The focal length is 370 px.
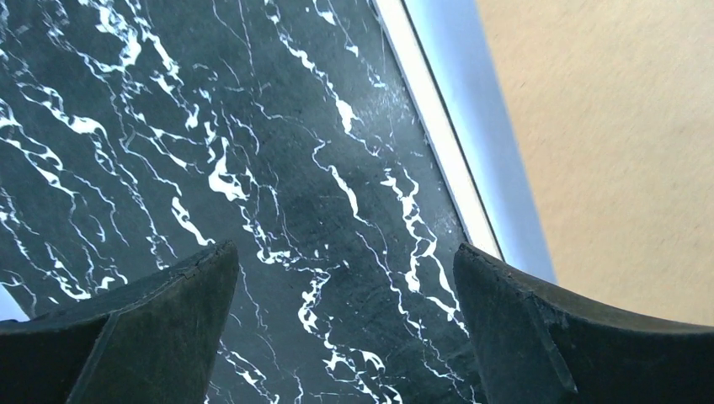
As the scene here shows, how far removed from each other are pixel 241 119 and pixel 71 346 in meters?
0.282

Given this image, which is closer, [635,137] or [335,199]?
[635,137]

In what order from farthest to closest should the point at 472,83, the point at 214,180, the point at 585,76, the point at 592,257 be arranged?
the point at 214,180 > the point at 472,83 > the point at 592,257 > the point at 585,76

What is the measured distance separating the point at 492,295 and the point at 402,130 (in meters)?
0.224

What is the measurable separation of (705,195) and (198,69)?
37.0cm

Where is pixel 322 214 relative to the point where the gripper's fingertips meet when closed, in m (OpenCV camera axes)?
(-0.023, -0.010, 0.181)

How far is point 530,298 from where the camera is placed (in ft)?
0.287

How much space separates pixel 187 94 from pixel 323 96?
0.397ft

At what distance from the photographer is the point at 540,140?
0.681 ft

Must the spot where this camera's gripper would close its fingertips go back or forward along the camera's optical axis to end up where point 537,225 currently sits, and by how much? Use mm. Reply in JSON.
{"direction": "forward", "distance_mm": 77}

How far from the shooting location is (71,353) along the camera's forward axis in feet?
0.200

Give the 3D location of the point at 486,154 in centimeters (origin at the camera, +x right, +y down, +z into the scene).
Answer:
(11.5, -4.4, 30.8)

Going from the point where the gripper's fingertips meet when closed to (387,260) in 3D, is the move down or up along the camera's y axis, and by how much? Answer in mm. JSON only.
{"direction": "down", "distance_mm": 32}

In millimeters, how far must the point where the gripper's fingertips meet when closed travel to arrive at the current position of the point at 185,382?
72

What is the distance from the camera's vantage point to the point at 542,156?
21.0 centimetres

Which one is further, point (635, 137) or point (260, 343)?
point (260, 343)

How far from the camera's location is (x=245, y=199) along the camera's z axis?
1.089ft

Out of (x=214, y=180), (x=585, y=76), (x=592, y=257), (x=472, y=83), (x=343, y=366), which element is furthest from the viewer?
(x=343, y=366)

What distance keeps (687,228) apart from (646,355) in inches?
8.78

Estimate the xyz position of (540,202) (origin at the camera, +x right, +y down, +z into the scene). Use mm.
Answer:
(115, -2, 219)

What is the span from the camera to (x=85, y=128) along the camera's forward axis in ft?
1.080

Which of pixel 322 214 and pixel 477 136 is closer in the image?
pixel 477 136

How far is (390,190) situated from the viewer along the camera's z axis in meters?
0.323

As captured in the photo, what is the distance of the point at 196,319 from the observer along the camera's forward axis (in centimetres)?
11.0

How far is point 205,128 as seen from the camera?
323 millimetres

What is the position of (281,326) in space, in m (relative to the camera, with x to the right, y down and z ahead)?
(-0.067, 0.117, 0.352)

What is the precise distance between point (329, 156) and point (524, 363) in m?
0.253
